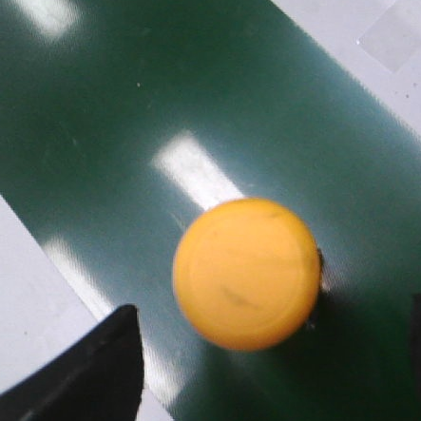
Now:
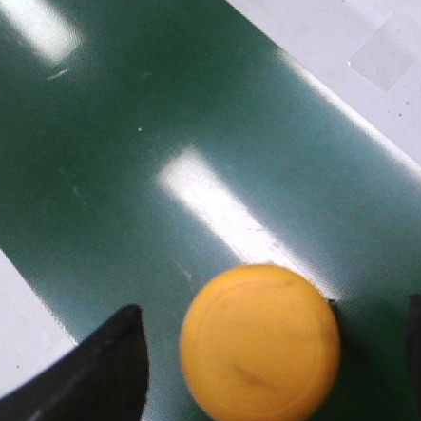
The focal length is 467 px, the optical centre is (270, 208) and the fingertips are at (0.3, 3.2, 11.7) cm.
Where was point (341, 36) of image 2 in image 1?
[352, 14]
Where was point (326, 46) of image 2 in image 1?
[336, 23]
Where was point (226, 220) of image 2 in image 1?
[221, 174]
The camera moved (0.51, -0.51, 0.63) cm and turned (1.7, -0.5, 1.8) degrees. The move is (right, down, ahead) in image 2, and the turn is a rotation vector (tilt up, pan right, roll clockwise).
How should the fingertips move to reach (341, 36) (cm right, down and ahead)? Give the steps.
In image 1: (352, 14)
Lens distortion: small
Corrected for the turn = (352, 14) rotated by (-1.7, 0.5, -1.8) degrees = (349, 27)
Parallax in y = 27 − 36 = -9 px, too small to triangulate
Depth ≈ 28.6 cm
Right of the camera = (x − centre x) × depth / focal length = (341 − 270) × 28.6 / 467 = 4.3 cm
Down from the camera = (y − centre y) × depth / focal length = (36 − 208) × 28.6 / 467 = -10.5 cm
Offset = (right, down, depth) − fingertips = (4.3, -10.5, 28.6) − (0.3, 3.2, 11.7) = (4.0, -13.7, 16.9) cm
Would closing now pinch that exact spot? no
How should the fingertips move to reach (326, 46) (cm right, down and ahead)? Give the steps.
In image 1: (336, 23)
Lens distortion: small
Corrected for the turn = (336, 23) rotated by (-1.7, 0.5, -1.8) degrees = (334, 37)
Parallax in y = 37 − 46 = -9 px, too small to triangulate
Depth ≈ 28.6 cm
Right of the camera = (x − centre x) × depth / focal length = (326 − 270) × 28.6 / 467 = 3.4 cm
Down from the camera = (y − centre y) × depth / focal length = (46 − 208) × 28.6 / 467 = -9.9 cm
Offset = (right, down, depth) − fingertips = (3.4, -9.9, 28.6) − (0.3, 3.2, 11.7) = (3.1, -13.1, 16.9) cm
Would closing now pinch that exact spot? no
